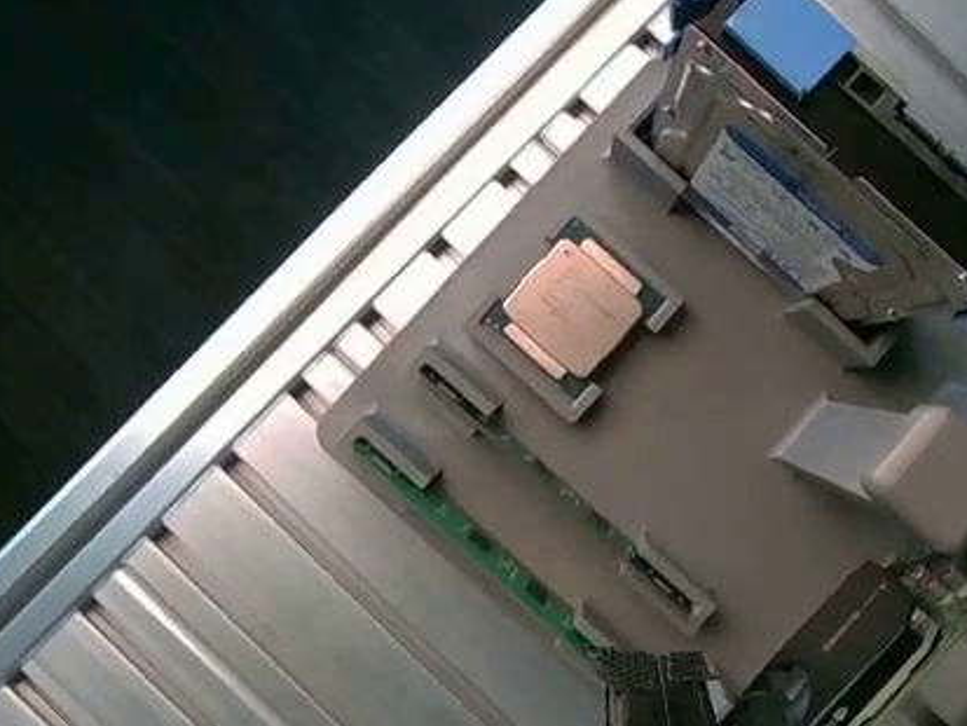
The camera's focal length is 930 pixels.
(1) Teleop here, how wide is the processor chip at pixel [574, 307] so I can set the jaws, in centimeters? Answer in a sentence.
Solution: Width-wise, the processor chip at pixel [574, 307] comes in at 4.4 cm.
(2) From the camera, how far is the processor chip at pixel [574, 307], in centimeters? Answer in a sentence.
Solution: The camera is separated from the processor chip at pixel [574, 307] by 35.1 cm.
